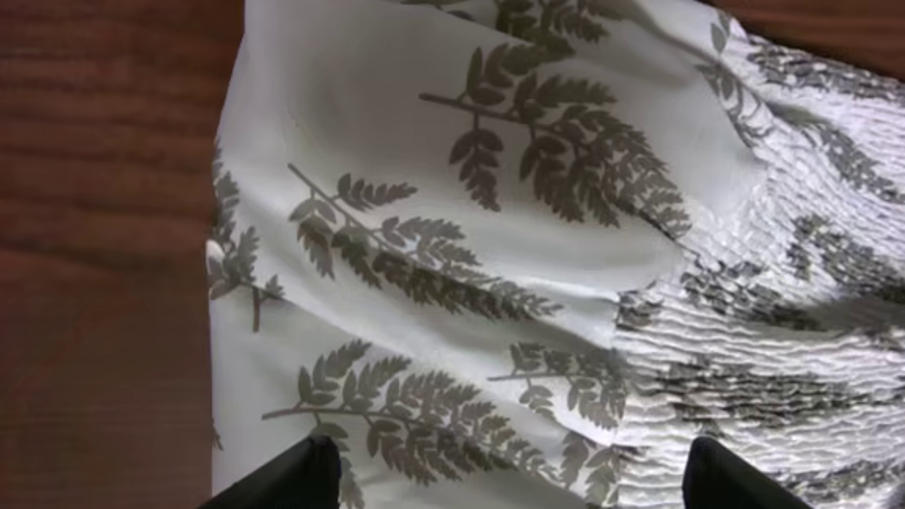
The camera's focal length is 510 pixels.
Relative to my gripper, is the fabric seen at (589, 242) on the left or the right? right
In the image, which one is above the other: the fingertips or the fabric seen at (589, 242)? the fabric seen at (589, 242)
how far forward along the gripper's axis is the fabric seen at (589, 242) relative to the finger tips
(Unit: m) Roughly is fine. approximately 0.08 m
